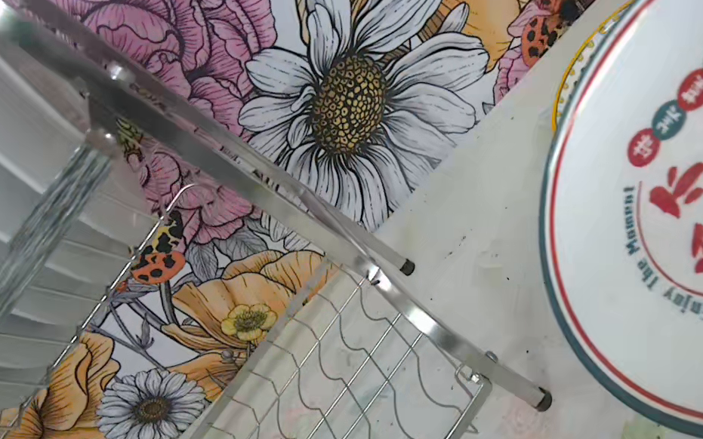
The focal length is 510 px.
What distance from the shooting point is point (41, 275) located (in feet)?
0.846

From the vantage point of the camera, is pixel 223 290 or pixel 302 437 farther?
pixel 223 290

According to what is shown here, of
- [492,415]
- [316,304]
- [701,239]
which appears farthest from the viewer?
[316,304]

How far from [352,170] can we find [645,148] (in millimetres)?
412

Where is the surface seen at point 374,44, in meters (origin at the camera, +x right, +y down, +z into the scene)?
(0.030, -0.169, 0.555)

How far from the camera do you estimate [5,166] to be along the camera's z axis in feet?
0.764

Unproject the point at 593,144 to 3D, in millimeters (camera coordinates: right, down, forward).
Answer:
(125, -37, 248)

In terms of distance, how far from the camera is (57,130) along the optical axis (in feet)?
0.845

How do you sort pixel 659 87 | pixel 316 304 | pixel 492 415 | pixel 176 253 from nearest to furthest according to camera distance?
pixel 659 87 < pixel 492 415 < pixel 176 253 < pixel 316 304

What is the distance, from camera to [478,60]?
1.930 feet

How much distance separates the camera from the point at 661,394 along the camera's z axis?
0.177m

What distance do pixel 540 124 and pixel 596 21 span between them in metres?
0.132

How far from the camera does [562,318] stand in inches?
9.20

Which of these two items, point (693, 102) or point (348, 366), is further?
point (348, 366)

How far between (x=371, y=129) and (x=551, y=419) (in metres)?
0.361

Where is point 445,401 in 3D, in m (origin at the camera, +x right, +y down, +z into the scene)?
(0.085, 0.153, 0.440)

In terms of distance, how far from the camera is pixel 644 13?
229 mm

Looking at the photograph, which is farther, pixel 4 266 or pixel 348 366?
pixel 348 366

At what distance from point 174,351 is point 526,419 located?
462 millimetres

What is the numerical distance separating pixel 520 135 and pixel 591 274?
34.3cm

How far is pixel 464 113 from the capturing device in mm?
616

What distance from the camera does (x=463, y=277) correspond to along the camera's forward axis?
500mm

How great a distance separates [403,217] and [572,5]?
30.9 centimetres
